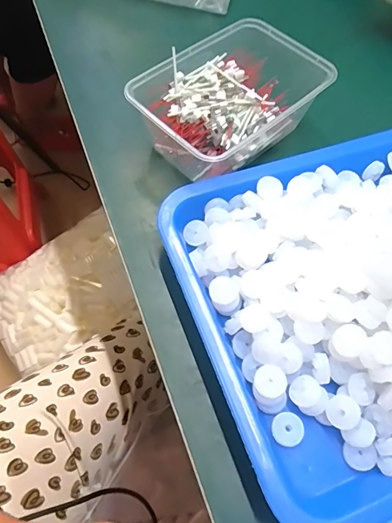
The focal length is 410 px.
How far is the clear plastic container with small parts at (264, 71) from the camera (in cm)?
37.9
